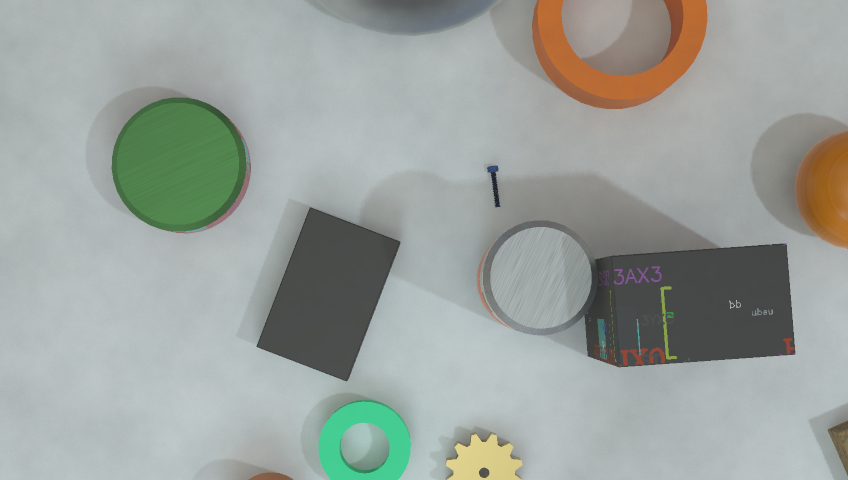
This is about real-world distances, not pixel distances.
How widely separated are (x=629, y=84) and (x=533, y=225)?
13.4 cm

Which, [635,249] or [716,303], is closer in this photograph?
[716,303]

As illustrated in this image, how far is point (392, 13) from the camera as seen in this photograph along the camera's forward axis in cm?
99.4

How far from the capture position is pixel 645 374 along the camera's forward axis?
100.2cm

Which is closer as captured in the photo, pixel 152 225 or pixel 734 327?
pixel 734 327

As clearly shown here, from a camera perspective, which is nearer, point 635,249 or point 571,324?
point 571,324

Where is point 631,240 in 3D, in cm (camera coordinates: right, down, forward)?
(13.5, 0.0, 100.5)

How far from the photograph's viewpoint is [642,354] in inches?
33.14

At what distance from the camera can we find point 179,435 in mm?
999

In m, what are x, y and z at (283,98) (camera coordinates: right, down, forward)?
(-0.092, -0.092, 1.008)

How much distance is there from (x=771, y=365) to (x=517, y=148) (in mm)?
216

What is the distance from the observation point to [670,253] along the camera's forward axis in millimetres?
844

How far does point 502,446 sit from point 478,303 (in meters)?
0.093

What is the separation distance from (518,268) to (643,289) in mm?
77

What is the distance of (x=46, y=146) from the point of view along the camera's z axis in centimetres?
100.6

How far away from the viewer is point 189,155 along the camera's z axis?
0.971m

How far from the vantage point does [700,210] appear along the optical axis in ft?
3.299
